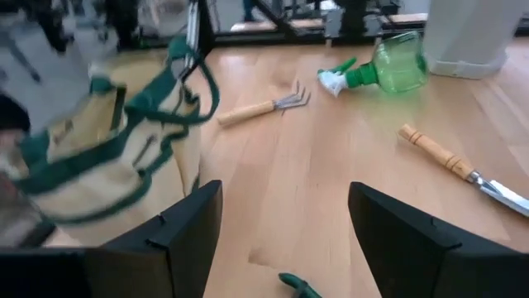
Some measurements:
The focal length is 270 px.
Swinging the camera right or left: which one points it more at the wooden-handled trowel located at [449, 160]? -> right
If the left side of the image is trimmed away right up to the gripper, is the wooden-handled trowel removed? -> no
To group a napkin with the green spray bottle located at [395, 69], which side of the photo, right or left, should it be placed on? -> right
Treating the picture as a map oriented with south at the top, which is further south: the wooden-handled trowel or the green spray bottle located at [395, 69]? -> the green spray bottle
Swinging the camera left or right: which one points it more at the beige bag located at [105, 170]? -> left
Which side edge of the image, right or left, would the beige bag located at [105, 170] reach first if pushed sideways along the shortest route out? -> left
